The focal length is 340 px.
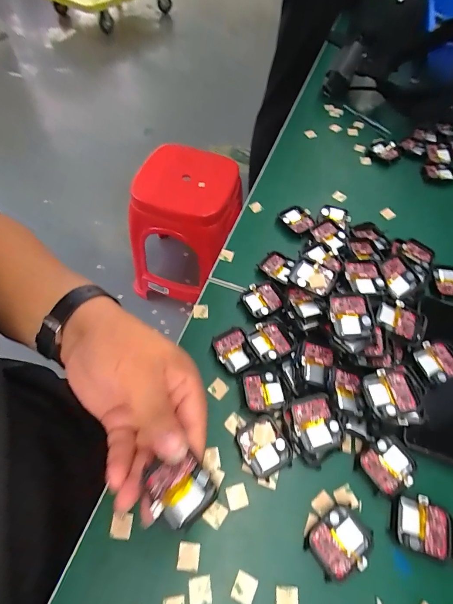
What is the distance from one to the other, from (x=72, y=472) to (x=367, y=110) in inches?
28.72

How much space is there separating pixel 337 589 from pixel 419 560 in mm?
66

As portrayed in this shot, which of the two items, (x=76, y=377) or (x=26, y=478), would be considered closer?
(x=76, y=377)

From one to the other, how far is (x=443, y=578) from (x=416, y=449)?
86 mm

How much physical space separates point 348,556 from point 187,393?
16.7cm

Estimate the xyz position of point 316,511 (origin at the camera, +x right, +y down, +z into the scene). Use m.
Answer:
(0.071, 0.166, 0.266)

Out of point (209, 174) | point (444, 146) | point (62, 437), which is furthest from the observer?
point (209, 174)

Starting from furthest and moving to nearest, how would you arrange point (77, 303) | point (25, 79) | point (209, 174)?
point (25, 79) → point (209, 174) → point (77, 303)

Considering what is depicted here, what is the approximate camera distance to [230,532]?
25.9cm

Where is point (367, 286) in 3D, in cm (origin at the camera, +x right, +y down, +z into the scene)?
(13.7, -1.6, 32.4)

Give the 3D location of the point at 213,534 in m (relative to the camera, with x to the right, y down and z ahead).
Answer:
(-0.010, 0.178, 0.258)

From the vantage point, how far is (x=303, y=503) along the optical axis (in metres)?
0.27

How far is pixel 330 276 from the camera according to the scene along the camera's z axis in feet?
1.09

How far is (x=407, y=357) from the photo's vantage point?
0.32 meters

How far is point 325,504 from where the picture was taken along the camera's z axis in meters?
0.27

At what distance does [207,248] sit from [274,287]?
1.768 feet

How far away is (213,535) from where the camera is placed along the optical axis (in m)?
0.26

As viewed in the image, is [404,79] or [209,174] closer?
[404,79]

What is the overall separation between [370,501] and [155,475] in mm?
178

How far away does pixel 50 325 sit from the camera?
266mm

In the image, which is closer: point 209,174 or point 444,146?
point 444,146

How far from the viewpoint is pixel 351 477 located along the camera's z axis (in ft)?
0.92

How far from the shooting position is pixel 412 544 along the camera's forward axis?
252mm
